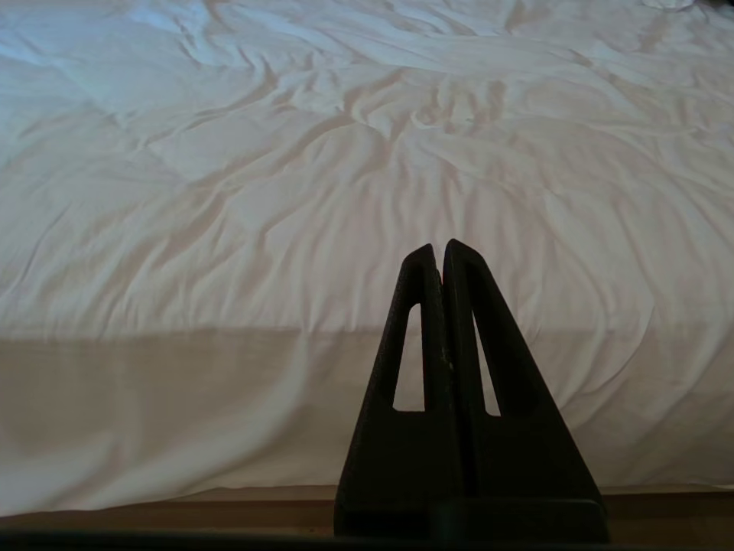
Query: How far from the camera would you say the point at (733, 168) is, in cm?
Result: 50.5
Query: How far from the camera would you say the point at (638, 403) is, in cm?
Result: 41.2
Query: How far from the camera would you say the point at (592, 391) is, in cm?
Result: 40.9
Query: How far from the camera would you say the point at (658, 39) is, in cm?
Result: 81.6
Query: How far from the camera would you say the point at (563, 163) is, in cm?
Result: 51.1
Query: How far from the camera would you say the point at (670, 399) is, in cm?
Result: 40.7
